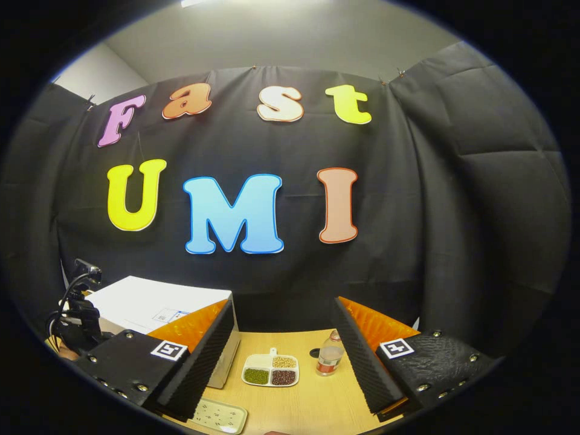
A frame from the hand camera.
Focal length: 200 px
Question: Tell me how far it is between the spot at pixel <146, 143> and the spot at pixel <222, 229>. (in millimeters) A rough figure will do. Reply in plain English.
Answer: A string stretched from the spot at pixel <146, 143> to the spot at pixel <222, 229> would measure 556 mm.

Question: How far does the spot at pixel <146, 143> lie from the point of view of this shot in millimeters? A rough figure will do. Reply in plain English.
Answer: The distance between the lens and the spot at pixel <146, 143> is 592 mm.

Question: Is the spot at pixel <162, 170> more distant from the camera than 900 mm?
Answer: Nope

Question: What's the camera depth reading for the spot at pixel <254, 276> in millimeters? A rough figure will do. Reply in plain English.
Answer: From the viewpoint of this photo, the spot at pixel <254, 276> is 644 mm away.

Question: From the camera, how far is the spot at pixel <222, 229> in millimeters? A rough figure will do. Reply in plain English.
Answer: Looking through the camera, the spot at pixel <222, 229> is about 635 mm away.

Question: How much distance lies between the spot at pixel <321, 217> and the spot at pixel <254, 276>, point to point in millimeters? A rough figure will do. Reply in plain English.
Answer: The actual distance between the spot at pixel <321, 217> and the spot at pixel <254, 276> is close to 336 mm.

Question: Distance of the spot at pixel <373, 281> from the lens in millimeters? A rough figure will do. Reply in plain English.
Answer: From the lens, the spot at pixel <373, 281> is about 674 mm away.

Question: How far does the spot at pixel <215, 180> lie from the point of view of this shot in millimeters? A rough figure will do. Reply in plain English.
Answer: The z-distance from the camera to the spot at pixel <215, 180> is 636 mm.

